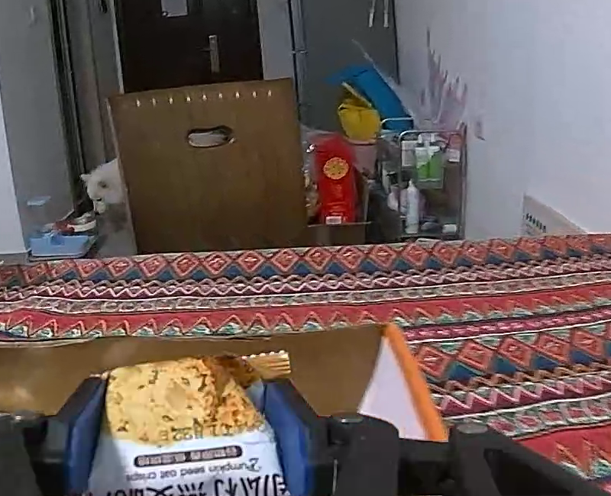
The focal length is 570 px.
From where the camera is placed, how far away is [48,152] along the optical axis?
2.974 metres

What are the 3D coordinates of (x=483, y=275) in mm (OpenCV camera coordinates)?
(186, 27, 571)

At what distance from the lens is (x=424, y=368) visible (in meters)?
0.408

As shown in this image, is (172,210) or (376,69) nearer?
(172,210)

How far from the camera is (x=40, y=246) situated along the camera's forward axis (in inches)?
104.04

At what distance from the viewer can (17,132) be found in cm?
255.2

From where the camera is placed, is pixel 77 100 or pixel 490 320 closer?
pixel 490 320

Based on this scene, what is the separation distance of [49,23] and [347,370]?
3.362 m

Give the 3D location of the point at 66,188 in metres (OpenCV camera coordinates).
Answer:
(-1.438, -0.368, 3.227)

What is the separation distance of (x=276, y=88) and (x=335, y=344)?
3.019 feet

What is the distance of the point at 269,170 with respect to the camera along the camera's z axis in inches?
45.53

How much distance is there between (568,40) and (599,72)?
148mm

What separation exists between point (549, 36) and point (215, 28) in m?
3.667

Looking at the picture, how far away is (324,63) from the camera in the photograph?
9.415 feet

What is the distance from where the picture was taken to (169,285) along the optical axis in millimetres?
561

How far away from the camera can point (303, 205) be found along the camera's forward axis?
1195 mm

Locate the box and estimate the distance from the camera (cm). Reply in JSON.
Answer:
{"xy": [1, 362], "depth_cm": 32.0}

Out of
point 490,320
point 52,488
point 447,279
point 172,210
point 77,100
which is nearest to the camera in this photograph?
point 52,488
